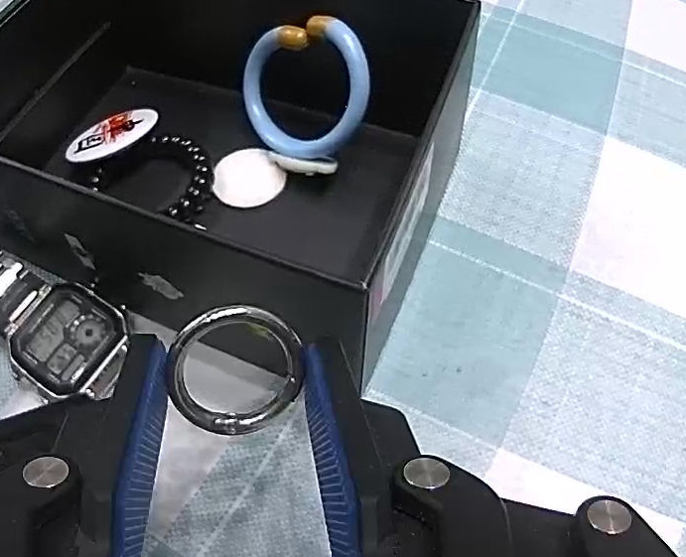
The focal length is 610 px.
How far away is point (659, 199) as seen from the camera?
233mm

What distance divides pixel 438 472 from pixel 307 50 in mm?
186

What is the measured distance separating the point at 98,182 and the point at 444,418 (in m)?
0.159

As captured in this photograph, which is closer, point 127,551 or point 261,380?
point 127,551

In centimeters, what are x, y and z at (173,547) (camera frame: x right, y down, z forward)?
(-4.7, 8.2, 16.7)

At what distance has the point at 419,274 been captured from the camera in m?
0.217

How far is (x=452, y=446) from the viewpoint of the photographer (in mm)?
185

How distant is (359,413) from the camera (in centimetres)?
9.8

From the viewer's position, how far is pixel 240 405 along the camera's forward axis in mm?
192

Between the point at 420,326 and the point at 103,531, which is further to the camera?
the point at 420,326

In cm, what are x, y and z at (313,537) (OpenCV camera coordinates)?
(-0.6, 7.7, 17.0)

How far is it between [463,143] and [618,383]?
0.117 m

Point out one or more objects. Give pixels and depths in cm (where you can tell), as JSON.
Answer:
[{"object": "silver ring bangle", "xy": [236, 369]}, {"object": "light blue bangle", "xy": [306, 94]}, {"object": "round badge", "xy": [110, 136], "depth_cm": 23.0}, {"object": "black bead bracelet", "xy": [185, 179]}, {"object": "white disc", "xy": [249, 179], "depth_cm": 23.4}]

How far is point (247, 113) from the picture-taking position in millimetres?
239

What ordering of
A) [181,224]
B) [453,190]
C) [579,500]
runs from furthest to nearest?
[453,190] → [579,500] → [181,224]

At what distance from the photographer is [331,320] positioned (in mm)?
147

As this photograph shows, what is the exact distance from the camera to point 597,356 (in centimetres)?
19.9

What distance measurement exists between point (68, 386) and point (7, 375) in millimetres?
38
